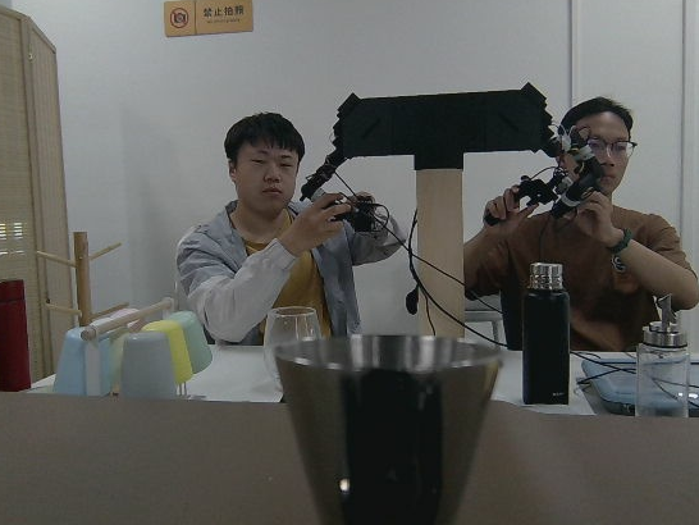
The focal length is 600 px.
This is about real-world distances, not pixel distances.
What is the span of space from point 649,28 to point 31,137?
226.1cm

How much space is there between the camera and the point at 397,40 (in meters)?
2.43

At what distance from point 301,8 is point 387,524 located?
2.58m

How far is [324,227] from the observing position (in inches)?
50.24

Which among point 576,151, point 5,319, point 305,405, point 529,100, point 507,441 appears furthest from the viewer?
point 576,151

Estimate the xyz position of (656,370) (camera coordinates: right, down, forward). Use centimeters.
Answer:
(37.4, 13.2, 73.7)

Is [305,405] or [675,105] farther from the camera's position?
[675,105]

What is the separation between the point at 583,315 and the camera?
1617 millimetres

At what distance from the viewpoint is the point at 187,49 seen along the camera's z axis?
2554 millimetres

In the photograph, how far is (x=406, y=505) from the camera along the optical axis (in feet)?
0.55

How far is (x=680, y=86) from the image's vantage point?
2.30 meters

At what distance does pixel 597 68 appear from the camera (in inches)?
92.11

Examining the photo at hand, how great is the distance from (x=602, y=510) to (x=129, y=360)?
56.9 centimetres

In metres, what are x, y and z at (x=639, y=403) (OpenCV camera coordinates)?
(0.365, 0.178, 0.761)

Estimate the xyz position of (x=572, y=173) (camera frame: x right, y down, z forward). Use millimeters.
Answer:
(487, -194, 1307)

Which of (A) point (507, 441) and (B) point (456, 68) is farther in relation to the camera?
(B) point (456, 68)

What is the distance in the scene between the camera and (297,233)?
1275 mm

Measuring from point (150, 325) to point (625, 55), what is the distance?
2.19m

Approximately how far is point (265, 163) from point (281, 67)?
123.4 centimetres

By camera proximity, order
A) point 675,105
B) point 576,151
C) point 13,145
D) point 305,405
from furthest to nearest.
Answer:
point 675,105
point 13,145
point 576,151
point 305,405

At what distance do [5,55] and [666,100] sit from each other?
232.9 cm

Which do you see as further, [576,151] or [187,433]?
[576,151]

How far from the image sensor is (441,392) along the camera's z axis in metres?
0.17
